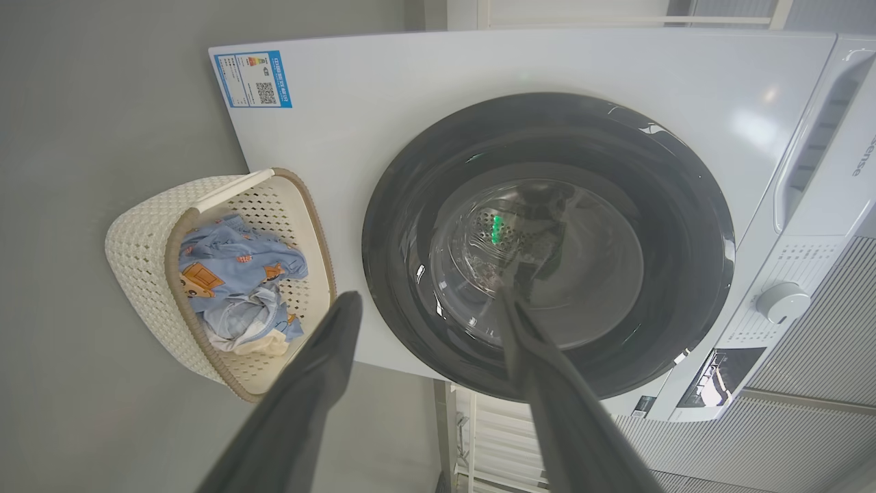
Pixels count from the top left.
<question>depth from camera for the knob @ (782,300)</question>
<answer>About 383 millimeters</answer>
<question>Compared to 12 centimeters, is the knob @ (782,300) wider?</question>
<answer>No</answer>
